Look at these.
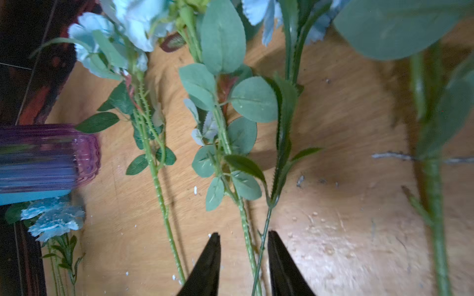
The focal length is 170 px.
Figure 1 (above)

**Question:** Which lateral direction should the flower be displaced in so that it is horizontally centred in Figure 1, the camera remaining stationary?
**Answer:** Right.

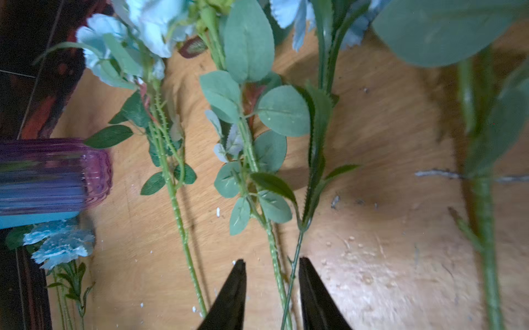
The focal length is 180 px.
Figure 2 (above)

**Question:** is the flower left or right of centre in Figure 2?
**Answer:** Left.

